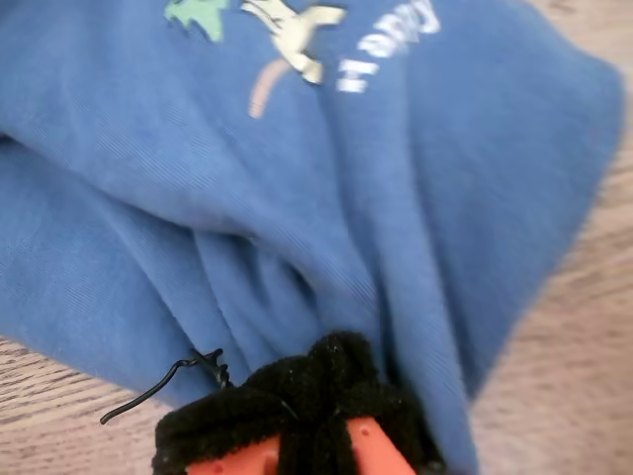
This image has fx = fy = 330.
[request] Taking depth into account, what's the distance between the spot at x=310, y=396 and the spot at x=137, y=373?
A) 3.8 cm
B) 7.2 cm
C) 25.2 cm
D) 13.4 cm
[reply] B
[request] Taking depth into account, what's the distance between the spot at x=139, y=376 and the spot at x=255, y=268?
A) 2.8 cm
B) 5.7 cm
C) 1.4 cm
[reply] B
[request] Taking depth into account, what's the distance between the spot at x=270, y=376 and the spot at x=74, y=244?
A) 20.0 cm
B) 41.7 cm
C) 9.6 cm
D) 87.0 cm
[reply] C
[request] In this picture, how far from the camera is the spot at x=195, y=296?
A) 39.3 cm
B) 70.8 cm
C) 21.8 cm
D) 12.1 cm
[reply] D
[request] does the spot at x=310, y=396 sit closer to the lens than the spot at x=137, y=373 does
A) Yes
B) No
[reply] A
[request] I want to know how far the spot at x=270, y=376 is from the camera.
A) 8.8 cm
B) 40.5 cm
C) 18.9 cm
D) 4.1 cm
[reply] A
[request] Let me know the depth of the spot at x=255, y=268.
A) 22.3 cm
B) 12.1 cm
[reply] B
